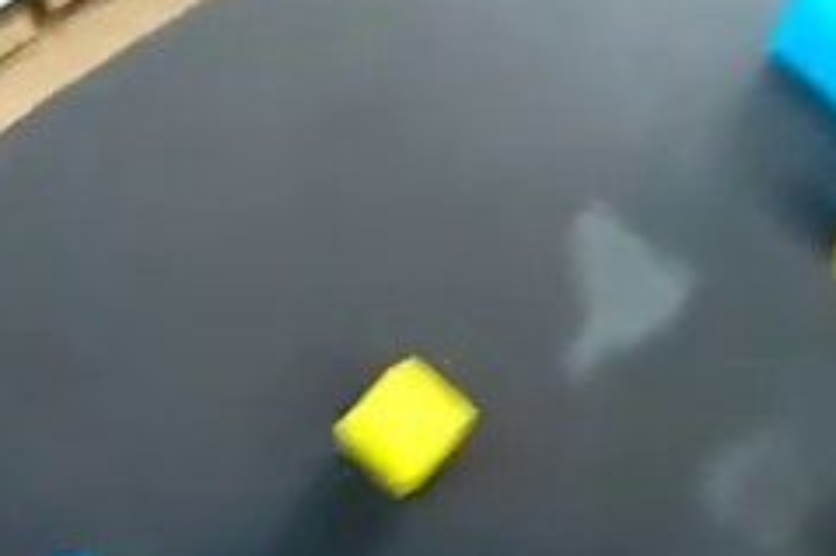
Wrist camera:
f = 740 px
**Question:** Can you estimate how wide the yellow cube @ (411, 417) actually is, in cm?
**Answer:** 4

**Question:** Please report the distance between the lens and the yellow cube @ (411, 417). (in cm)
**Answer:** 24

